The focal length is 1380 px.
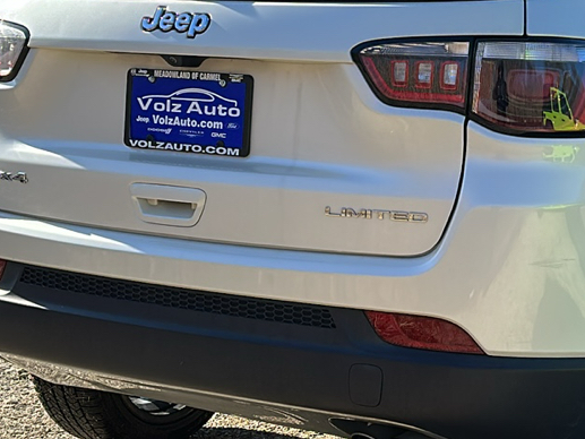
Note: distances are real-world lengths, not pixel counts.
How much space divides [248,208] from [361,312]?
0.34 m

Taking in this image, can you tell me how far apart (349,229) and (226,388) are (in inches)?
18.3

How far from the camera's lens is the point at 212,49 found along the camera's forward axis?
304 cm

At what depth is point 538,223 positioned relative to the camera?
9.12 ft

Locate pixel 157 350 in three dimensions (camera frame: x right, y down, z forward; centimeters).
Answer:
(-30, 29, 312)

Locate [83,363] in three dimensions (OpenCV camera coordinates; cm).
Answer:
(-48, 33, 327)

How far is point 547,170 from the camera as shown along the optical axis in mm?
2783

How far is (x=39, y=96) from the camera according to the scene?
133 inches

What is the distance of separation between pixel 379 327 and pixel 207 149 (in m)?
0.56

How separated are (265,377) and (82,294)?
0.53 meters

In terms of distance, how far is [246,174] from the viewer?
302 cm

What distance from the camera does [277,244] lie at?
2984 millimetres

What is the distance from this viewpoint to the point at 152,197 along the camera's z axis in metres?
3.13

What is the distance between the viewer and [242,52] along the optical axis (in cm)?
300

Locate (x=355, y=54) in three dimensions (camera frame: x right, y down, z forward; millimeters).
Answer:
(133, -345, 2883)

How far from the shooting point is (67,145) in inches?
130

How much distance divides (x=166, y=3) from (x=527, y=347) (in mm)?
1126

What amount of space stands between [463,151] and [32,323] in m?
1.16
